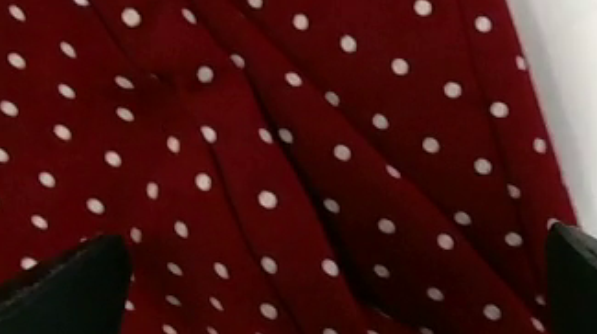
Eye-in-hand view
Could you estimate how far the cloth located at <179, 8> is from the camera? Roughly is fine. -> 15cm
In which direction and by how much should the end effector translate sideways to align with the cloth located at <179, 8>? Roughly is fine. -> 3cm to the left
